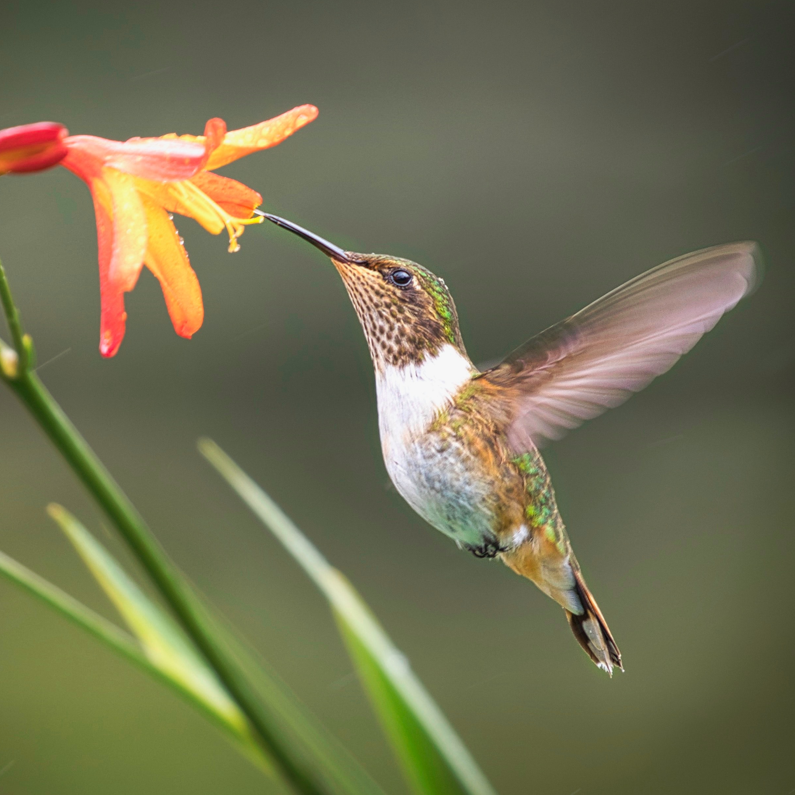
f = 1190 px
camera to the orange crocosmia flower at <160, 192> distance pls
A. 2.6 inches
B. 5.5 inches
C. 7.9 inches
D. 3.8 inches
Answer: B
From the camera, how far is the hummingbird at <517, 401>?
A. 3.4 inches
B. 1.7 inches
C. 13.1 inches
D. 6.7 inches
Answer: D
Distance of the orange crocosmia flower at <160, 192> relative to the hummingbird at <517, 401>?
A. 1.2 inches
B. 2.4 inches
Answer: B
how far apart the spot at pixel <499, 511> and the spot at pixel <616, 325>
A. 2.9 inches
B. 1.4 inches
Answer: B
